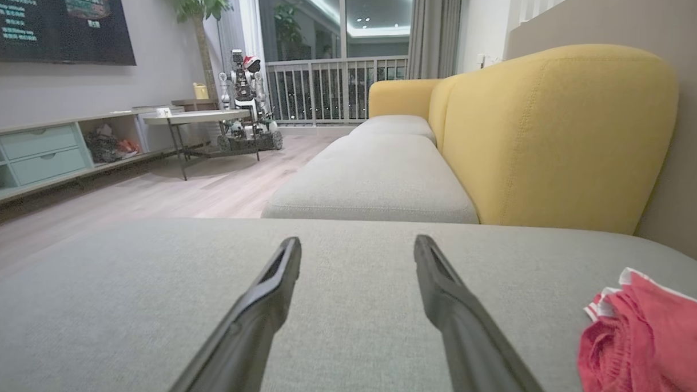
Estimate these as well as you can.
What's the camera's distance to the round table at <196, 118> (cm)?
Looks like 219.9 cm.
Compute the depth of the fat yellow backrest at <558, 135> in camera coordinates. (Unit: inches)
About 21.4 in from the camera.
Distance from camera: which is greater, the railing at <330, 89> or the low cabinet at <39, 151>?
The railing lies farther out.
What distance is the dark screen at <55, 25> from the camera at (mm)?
Around 2011 mm.
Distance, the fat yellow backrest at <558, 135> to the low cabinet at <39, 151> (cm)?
approx 260.7 cm
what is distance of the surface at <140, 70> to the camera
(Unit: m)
Somewhere near 2.760 m.
